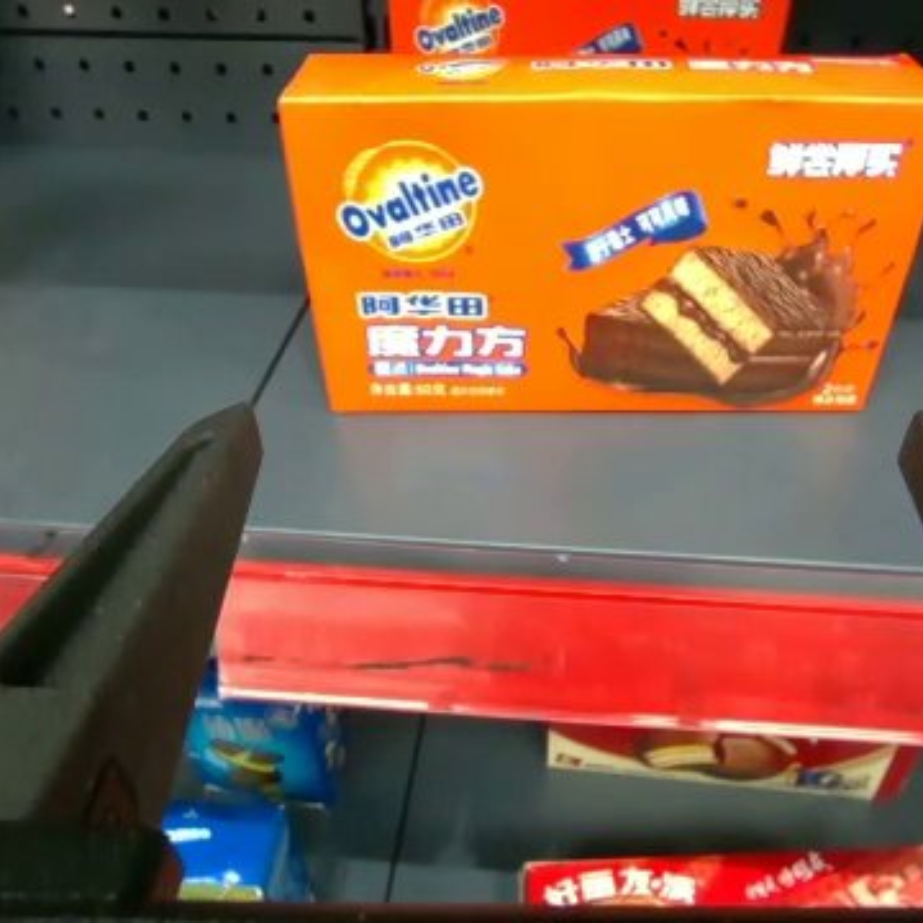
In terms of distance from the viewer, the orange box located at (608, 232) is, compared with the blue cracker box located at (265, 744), closer.
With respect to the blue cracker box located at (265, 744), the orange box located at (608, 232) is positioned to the right in the frame.
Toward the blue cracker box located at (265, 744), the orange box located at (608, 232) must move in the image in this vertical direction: down.
